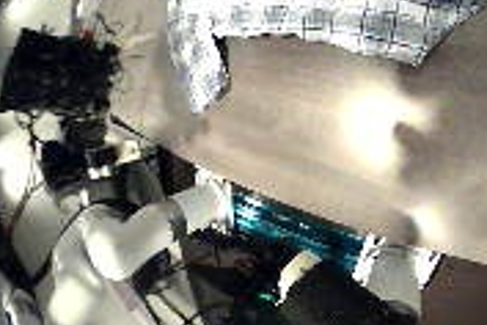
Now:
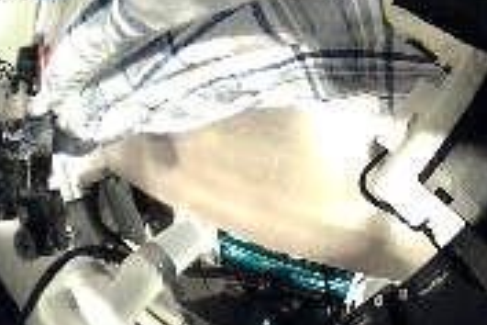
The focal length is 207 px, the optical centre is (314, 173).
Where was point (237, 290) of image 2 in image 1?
[245, 265]
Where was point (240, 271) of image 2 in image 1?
[250, 241]
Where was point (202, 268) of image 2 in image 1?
[213, 236]
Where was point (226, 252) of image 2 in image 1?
[240, 221]
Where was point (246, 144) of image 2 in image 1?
[263, 93]
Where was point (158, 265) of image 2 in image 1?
[170, 218]
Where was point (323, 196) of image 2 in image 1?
[329, 139]
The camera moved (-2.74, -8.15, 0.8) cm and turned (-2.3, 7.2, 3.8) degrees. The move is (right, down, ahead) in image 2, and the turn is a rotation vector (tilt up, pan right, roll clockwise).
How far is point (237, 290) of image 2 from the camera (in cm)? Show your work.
In image 1: (245, 265)
Lens distortion: too large to triangulate
Depth by eye ≈ 58.4 cm
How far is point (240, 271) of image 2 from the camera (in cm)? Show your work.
In image 1: (250, 241)
Lens distortion: too large to triangulate
Depth by eye ≈ 49.5 cm
